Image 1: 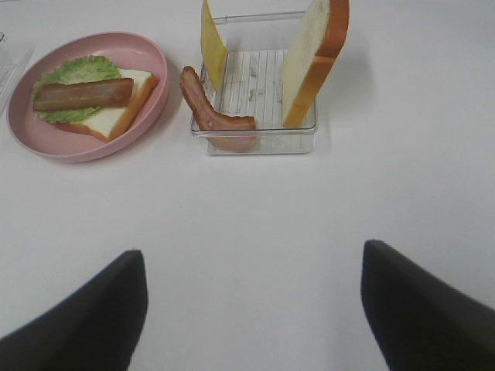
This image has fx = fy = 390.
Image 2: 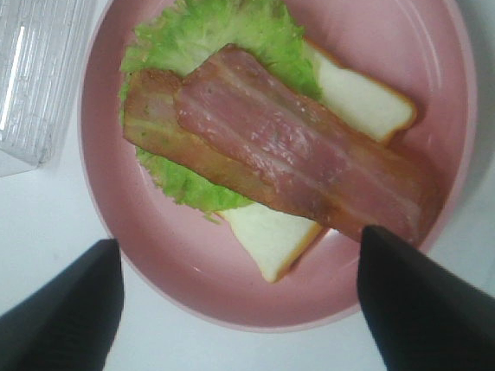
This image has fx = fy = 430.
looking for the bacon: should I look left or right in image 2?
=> right
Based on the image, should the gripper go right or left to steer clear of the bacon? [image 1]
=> right
